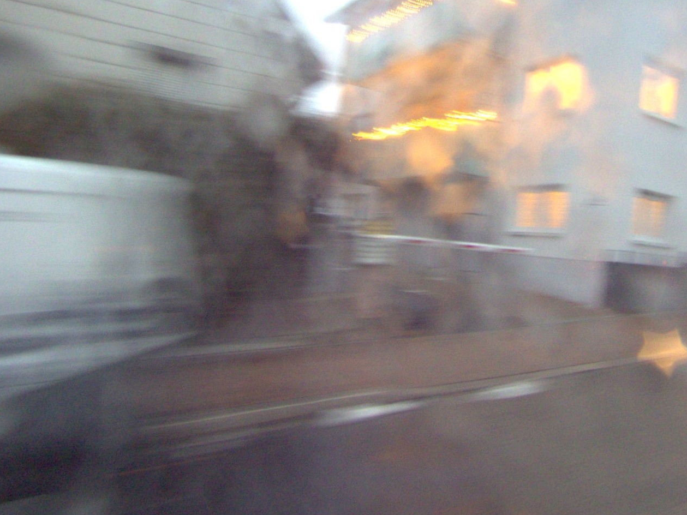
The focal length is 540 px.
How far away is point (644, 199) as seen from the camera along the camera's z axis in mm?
11068

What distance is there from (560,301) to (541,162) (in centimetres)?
293

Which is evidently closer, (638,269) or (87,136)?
(87,136)

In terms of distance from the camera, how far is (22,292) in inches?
83.6

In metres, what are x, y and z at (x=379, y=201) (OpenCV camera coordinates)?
(1.14, -1.70, 16.81)

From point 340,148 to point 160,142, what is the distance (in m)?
2.09

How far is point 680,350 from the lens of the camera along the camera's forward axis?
759 cm

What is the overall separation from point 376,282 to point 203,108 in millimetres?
3294

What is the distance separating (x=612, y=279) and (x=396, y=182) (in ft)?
24.7

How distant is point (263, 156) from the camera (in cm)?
622

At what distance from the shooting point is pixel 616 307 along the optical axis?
10.2 meters

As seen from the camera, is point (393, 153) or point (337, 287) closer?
point (337, 287)

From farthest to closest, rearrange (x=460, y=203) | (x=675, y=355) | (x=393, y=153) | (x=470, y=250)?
1. (x=393, y=153)
2. (x=460, y=203)
3. (x=470, y=250)
4. (x=675, y=355)

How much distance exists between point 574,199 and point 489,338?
4.73 m

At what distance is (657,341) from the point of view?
25.7ft

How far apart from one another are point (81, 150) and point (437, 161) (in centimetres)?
928

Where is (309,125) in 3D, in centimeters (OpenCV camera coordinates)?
(-40, -151, 633)

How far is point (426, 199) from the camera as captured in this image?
48.3ft

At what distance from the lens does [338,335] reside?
7.29 meters

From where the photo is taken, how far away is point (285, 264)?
6994 mm

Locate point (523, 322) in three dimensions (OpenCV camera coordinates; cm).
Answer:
(285, 99, 840)

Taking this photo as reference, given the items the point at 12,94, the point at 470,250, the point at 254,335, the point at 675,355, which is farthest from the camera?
the point at 470,250

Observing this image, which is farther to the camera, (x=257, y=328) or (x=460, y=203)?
(x=460, y=203)
